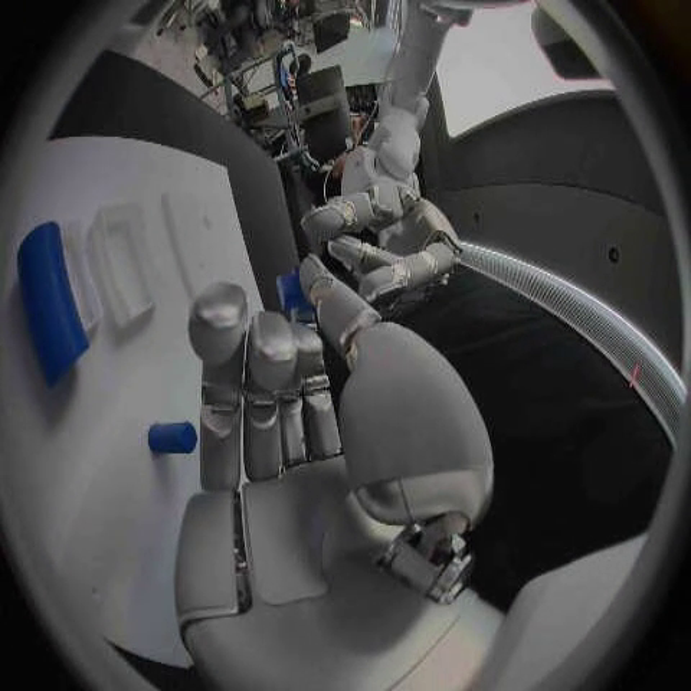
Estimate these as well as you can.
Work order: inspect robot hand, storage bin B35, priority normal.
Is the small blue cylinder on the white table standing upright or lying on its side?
It is lying on its side.
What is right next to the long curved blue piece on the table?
A white tray-like piece
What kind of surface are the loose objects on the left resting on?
They are resting on a smooth white tabletop.
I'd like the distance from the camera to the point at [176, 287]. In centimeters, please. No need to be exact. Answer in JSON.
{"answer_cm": 14}
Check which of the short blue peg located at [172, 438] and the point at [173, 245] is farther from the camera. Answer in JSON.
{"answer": "point at [173, 245]"}
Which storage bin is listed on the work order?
Bin B35
